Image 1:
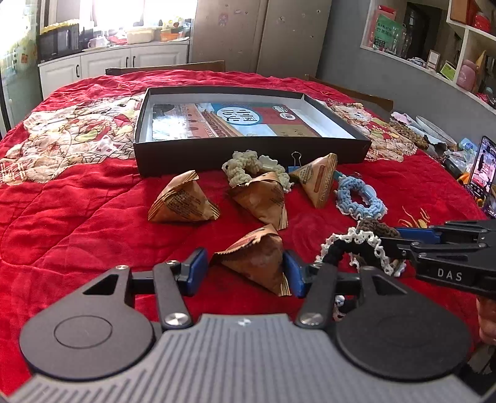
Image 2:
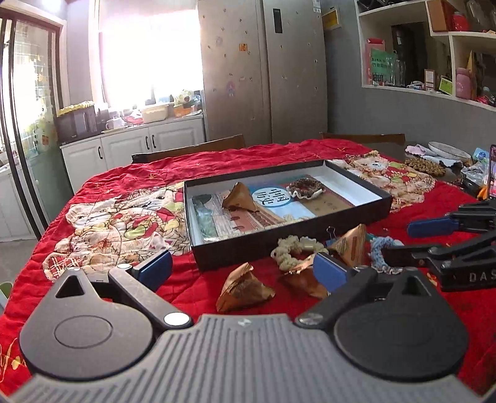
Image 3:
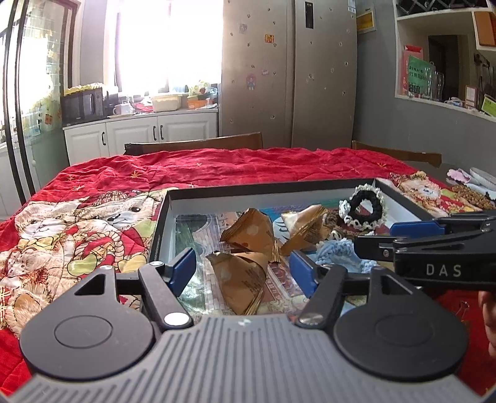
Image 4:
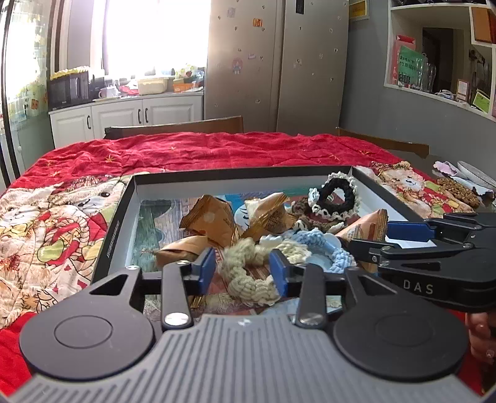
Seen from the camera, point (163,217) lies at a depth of 9.7 inches.
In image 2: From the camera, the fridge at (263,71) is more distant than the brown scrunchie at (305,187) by 38.8 inches.
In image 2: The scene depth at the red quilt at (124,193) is 19.8 inches.
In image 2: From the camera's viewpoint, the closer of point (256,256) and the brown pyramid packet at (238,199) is point (256,256).
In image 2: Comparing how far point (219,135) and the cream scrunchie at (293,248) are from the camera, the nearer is the cream scrunchie at (293,248).
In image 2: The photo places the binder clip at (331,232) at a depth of 12.0 inches.
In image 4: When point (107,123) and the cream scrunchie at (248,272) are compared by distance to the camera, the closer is the cream scrunchie at (248,272).
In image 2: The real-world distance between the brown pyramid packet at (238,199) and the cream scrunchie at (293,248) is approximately 5.6 inches.
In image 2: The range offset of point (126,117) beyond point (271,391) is 70.4 inches.
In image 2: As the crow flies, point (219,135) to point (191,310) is 56.2 inches.
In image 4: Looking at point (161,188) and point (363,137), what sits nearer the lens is point (161,188).
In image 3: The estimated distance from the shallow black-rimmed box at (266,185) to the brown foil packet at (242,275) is 6.5 inches.
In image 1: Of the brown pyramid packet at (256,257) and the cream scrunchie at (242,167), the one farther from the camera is the cream scrunchie.
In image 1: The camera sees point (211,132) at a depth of 12.4 inches.
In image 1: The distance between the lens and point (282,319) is 2.4 inches.
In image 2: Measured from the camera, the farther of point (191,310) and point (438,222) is point (191,310).
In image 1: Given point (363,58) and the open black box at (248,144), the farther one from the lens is point (363,58).
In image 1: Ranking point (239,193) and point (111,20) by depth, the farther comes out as point (111,20).
